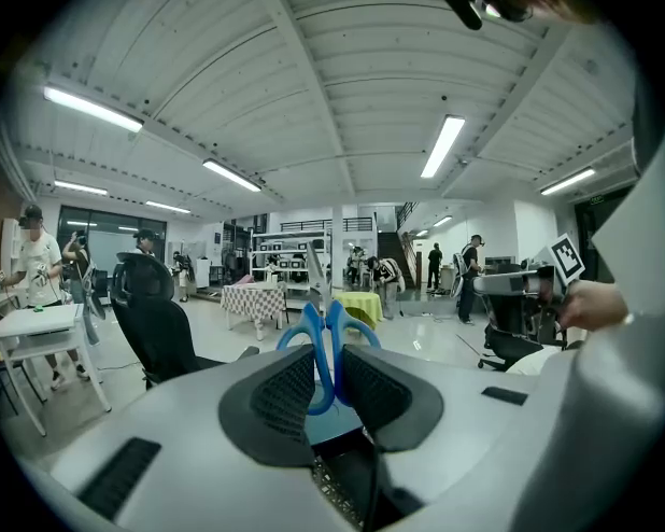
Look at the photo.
The surface at column 418, row 153 sits 6.8ft from the camera.
A string stretched from the surface at column 418, row 153 to the surface at column 365, row 184 would measure 4.7ft.
Relative to the camera, the surface at column 186, row 293 sits at a depth of 12.7ft.
The estimated depth of the surface at column 207, row 179 from the camera is 8.5ft.
